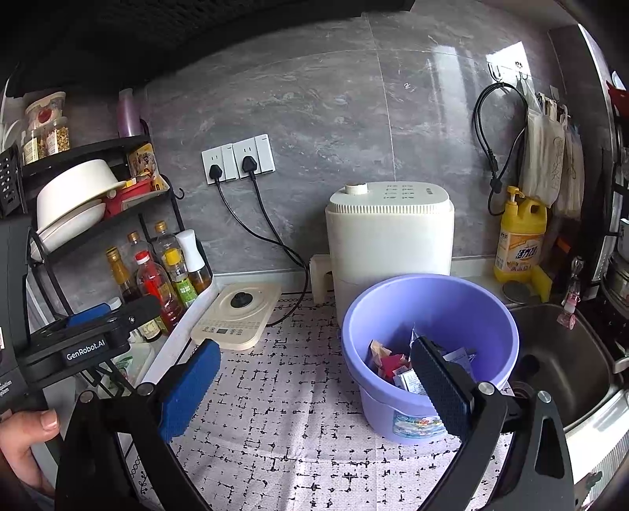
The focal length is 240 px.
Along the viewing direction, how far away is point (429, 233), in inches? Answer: 11.4 inches
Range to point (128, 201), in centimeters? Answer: 37.2 centimeters
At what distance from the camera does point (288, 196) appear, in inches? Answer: 20.8 inches
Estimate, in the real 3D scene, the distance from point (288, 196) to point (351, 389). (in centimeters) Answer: 41.7 centimeters
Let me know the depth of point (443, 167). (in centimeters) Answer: 44.5 centimeters
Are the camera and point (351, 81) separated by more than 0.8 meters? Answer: Nope
